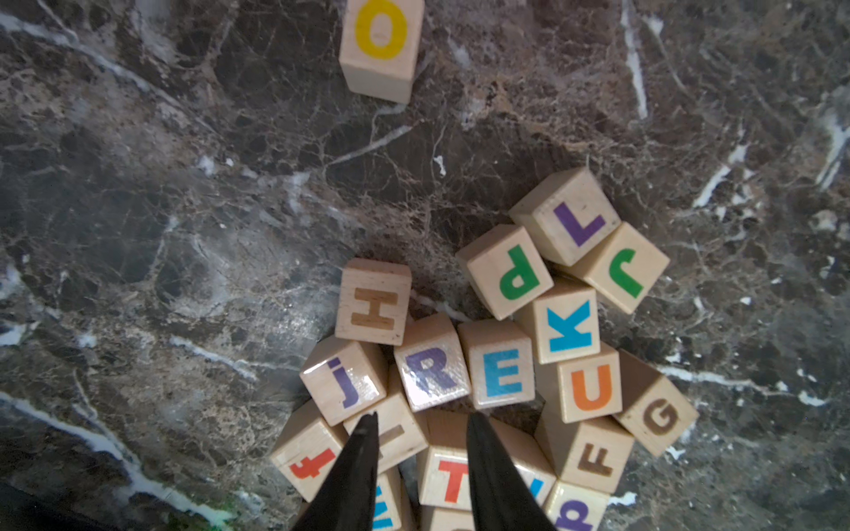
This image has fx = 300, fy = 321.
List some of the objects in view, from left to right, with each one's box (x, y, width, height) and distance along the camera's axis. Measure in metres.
1. wooden letter block: [270, 400, 78, 101]; 0.133 m
2. wooden letter block: [300, 336, 88, 90]; 0.131 m
3. wooden letter block: [335, 258, 77, 87]; 0.127 m
4. wooden letter block: [339, 0, 86, 104]; 0.116 m
5. wooden letter block: [344, 367, 84, 106]; 0.136 m
6. wooden letter block: [372, 467, 30, 64]; 0.140 m
7. wooden letter block: [394, 313, 77, 99]; 0.132 m
8. wooden letter block: [417, 409, 139, 102]; 0.139 m
9. wooden letter block: [456, 225, 97, 95]; 0.129 m
10. wooden letter block: [458, 319, 77, 90]; 0.135 m
11. wooden letter block: [509, 167, 112, 99]; 0.128 m
12. wooden letter block: [514, 278, 86, 86]; 0.135 m
13. wooden letter block: [535, 405, 99, 88]; 0.143 m
14. wooden letter block: [537, 342, 85, 81]; 0.139 m
15. wooden letter block: [544, 481, 66, 50]; 0.146 m
16. wooden letter block: [556, 222, 113, 92]; 0.133 m
17. wooden letter block: [615, 351, 84, 106]; 0.143 m

